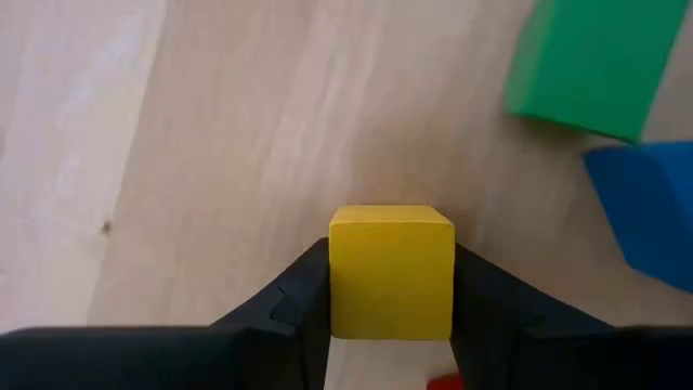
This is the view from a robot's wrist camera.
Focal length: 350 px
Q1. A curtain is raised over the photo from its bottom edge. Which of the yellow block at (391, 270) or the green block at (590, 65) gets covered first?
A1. the yellow block

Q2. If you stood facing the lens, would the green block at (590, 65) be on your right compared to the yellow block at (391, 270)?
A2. no

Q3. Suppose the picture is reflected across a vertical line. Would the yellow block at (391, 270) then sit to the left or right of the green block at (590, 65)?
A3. right

